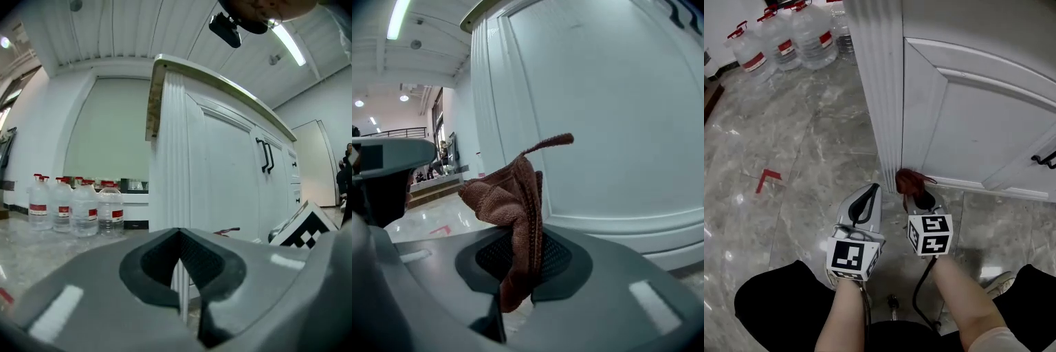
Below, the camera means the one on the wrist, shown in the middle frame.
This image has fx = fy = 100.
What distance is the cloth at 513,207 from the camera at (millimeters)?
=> 87 mm.
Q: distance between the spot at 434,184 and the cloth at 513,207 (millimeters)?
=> 2445 mm.
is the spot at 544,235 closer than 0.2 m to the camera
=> Yes.
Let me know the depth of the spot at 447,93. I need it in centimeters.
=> 226.4 cm.
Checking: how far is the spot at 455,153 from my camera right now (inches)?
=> 97.7 in.
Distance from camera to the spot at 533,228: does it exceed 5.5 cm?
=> Yes.
